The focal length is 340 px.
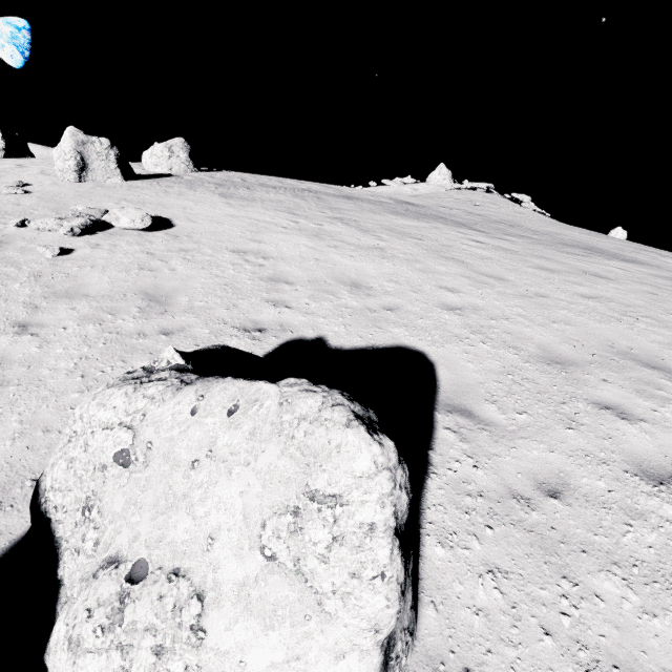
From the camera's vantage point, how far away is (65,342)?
17.4 feet

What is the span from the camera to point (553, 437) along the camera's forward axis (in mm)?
4234

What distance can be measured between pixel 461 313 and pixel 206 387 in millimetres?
6016

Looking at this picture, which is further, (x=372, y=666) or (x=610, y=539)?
(x=610, y=539)

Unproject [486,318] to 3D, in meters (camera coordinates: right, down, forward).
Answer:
(3.10, -0.36, 6.91)

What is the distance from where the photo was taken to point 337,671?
1.58 meters

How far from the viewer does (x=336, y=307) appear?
687 cm

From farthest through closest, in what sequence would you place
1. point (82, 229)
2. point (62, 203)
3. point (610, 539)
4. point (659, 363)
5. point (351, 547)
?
point (62, 203) → point (82, 229) → point (659, 363) → point (610, 539) → point (351, 547)

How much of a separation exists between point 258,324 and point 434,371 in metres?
3.13

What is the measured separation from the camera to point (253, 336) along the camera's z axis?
5.74 metres

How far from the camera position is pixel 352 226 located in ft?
42.3

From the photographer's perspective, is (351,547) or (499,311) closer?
(351,547)

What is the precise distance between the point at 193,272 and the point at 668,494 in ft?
28.6

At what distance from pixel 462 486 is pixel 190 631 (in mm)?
2885

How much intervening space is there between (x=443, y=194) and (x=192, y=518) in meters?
37.5

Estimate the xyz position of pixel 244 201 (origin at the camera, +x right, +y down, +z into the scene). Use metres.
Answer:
(-4.18, -6.15, 15.30)

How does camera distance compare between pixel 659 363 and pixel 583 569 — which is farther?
pixel 659 363

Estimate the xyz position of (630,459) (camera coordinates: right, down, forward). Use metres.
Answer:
(3.52, 1.47, 4.01)

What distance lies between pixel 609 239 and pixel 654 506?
2246cm

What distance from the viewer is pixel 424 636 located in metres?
2.53

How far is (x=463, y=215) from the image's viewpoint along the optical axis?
18.9 metres

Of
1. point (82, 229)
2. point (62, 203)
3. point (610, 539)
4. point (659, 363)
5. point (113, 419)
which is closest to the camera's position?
point (113, 419)

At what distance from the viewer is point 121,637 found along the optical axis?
154 centimetres
